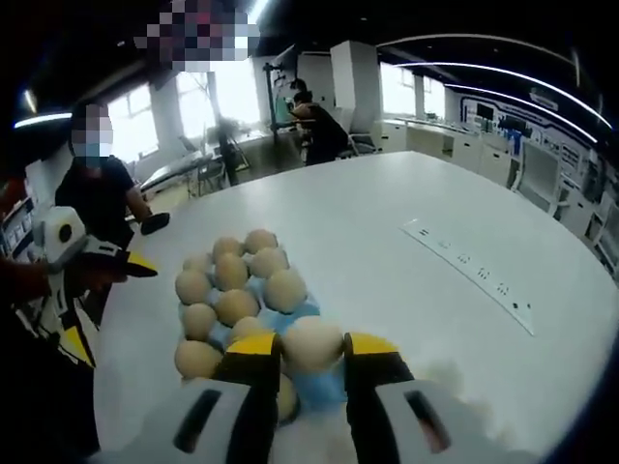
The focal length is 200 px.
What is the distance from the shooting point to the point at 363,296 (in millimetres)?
230

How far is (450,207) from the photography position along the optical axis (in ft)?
1.27

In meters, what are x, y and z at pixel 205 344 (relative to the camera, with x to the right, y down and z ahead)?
(-0.092, 0.091, 0.142)

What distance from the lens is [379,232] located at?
332 millimetres

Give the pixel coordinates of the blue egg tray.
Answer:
[302, 314]

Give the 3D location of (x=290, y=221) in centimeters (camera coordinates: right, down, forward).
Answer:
(-4.1, -3.3, 38.5)

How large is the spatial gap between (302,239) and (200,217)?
28.6cm

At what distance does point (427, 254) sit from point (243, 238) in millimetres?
310

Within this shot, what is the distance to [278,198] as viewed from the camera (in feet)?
1.59

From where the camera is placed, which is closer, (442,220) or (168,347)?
(168,347)

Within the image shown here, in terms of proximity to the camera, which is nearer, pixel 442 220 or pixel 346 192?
pixel 442 220

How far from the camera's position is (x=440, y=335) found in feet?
0.55

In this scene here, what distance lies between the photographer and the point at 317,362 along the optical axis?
0.10 meters

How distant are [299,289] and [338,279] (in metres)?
0.08

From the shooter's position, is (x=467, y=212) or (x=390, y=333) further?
(x=467, y=212)

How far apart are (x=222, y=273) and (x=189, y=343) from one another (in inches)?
3.65

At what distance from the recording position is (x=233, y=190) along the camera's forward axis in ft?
1.89

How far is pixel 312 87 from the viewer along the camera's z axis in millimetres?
3508
